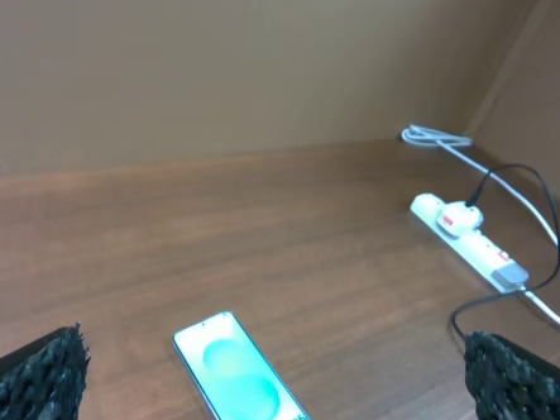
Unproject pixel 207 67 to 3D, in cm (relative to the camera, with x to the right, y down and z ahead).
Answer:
(-10.4, -20.7, 59.3)

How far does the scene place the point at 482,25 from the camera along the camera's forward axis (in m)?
0.831

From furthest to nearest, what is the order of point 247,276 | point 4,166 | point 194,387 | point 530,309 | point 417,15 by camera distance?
point 417,15 > point 530,309 > point 4,166 > point 247,276 > point 194,387

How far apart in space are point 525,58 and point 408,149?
324 millimetres

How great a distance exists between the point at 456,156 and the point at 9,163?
86.2 centimetres

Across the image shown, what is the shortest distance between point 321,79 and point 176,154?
282 mm

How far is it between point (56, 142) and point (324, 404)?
0.469m

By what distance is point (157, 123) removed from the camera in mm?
609

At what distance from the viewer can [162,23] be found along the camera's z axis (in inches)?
20.59

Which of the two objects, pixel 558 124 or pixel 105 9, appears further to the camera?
pixel 558 124

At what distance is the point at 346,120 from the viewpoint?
813mm

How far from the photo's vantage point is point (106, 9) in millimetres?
482

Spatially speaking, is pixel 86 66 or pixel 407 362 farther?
pixel 86 66

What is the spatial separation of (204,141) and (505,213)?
1.893 ft

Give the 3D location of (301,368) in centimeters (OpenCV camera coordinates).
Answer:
(2.2, 16.2, 41.8)

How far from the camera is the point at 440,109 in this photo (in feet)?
3.097

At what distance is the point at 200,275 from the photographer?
48.8 cm

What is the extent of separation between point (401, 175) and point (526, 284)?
293mm

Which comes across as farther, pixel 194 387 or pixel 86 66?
pixel 86 66

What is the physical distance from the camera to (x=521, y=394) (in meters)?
0.078

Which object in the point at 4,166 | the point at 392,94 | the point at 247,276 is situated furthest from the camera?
the point at 392,94

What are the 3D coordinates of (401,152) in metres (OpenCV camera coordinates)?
(0.262, -0.125, 0.881)

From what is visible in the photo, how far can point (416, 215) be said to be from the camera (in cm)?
69.6
